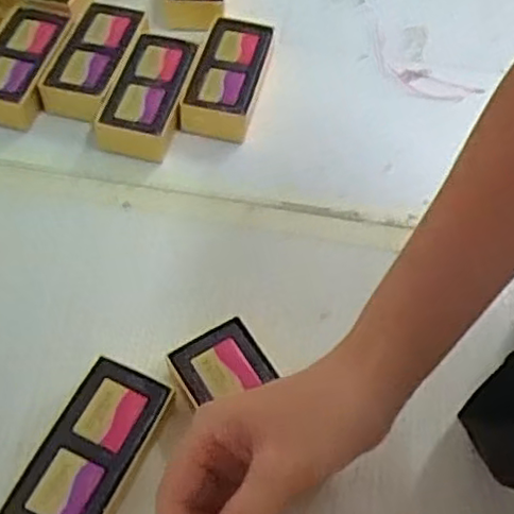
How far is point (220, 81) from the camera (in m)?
0.577
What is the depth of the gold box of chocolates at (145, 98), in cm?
57.7
